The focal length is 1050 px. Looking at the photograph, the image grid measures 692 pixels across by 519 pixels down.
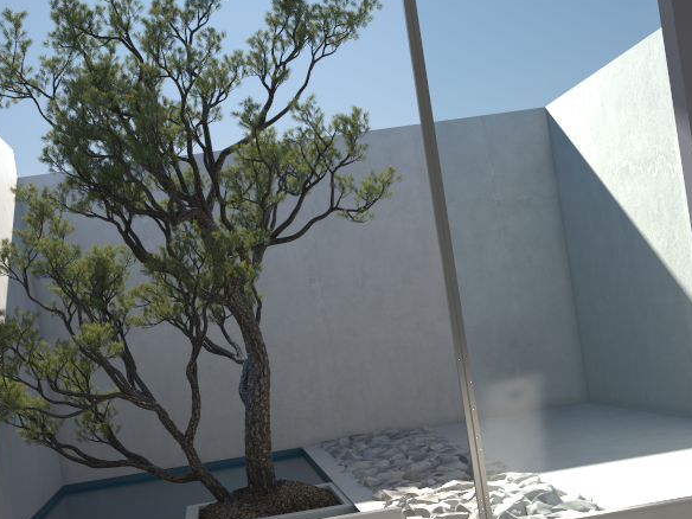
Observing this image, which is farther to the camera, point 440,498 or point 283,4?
point 283,4

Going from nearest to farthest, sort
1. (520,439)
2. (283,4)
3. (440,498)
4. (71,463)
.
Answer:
(520,439), (440,498), (283,4), (71,463)

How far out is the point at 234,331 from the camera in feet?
30.7

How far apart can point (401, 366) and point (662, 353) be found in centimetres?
586

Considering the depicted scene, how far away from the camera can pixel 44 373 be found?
5439 mm

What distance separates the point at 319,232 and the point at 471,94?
587 centimetres

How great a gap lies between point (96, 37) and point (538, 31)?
9.64ft

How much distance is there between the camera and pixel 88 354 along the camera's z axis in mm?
6323

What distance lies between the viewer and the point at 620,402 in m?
3.71

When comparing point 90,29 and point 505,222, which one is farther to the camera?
point 90,29

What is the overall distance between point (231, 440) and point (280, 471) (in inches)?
42.5

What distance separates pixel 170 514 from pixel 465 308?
3943 millimetres

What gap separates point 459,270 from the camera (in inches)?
145

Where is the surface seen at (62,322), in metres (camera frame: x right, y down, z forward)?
(-2.52, 0.56, 9.18)

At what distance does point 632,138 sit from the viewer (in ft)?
12.4

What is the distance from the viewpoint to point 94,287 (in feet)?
22.3

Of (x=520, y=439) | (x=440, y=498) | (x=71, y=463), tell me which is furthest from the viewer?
(x=71, y=463)

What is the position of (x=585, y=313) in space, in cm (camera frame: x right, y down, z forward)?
(84, 19, 372)

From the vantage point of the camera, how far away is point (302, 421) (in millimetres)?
9395

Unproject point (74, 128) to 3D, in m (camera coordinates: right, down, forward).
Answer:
(-1.34, -0.64, 5.15)

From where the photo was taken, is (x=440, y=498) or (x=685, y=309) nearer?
(x=685, y=309)

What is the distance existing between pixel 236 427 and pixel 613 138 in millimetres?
6156

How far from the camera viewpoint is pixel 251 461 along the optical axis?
635 cm
